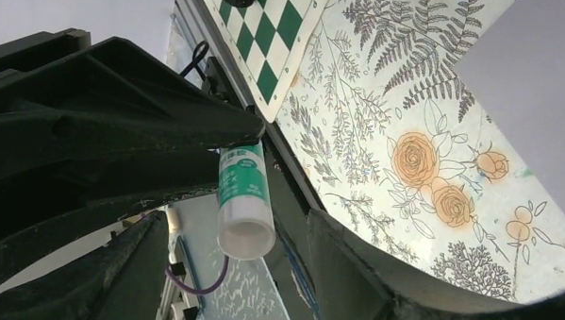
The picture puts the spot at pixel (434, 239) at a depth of 0.290 metres.
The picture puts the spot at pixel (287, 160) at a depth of 0.449 metres.
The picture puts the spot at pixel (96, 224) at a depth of 0.160 metres.
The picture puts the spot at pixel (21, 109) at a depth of 0.130 metres.
